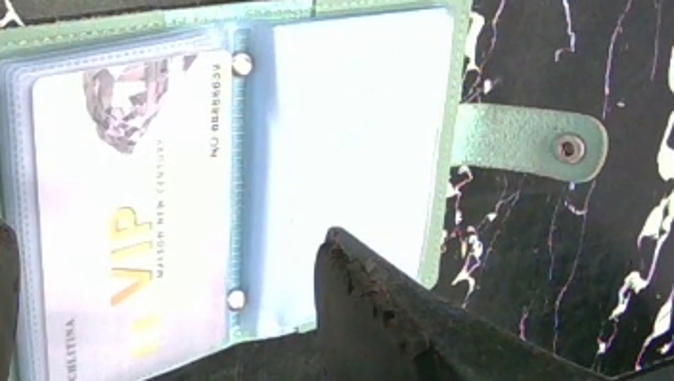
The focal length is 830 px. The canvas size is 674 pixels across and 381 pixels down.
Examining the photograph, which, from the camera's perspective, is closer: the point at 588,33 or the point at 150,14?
the point at 150,14

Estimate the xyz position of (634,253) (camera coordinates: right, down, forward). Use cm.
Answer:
(12.6, 2.7, 39.1)

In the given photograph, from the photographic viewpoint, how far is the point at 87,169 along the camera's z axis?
0.187 m

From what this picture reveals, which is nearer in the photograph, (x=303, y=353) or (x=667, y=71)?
(x=303, y=353)

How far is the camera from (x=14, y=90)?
0.168m

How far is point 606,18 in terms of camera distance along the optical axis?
0.319 meters

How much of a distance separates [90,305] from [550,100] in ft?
0.614

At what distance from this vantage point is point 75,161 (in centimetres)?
18.5

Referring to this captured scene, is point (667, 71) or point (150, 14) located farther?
point (667, 71)

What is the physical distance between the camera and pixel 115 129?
0.618 feet

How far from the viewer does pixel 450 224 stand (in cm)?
30.3

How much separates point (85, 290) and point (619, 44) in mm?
225

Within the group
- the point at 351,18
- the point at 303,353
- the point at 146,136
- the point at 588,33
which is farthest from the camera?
the point at 588,33

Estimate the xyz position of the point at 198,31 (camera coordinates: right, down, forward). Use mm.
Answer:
(-34, -39, 201)

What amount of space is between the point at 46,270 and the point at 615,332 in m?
0.290

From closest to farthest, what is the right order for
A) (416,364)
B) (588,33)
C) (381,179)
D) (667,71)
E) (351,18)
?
(416,364) → (351,18) → (381,179) → (588,33) → (667,71)

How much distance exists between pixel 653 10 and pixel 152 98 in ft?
0.726

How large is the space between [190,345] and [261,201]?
0.044 metres

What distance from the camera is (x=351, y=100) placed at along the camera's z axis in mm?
235

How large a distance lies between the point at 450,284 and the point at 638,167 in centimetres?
10.7

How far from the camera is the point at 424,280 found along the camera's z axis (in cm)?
28.9

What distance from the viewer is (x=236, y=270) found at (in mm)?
236

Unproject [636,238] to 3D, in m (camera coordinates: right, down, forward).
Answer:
(0.126, 0.020, 0.387)
